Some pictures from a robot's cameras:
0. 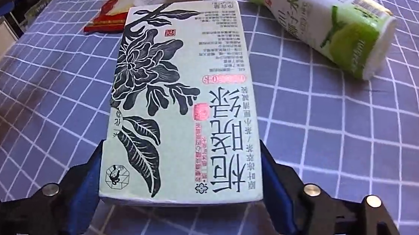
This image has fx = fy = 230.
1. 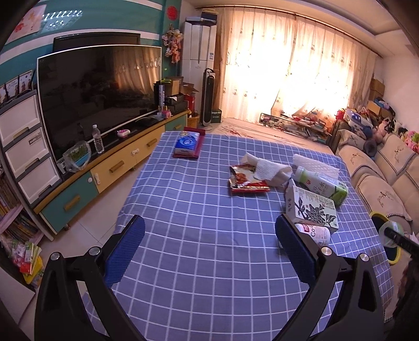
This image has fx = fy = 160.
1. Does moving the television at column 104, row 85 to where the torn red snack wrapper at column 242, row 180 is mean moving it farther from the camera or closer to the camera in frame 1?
closer
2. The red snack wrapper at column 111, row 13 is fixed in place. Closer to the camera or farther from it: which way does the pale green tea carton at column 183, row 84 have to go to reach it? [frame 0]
farther
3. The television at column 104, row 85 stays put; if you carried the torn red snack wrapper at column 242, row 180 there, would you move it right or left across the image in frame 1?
left
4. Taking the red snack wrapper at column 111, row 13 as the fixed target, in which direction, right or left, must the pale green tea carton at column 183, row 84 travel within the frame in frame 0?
left
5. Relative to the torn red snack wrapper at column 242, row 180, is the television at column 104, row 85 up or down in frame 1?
up
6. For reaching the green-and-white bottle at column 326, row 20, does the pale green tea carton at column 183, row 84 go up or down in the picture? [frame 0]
up
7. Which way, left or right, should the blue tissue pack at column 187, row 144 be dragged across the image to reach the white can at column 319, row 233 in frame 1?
right
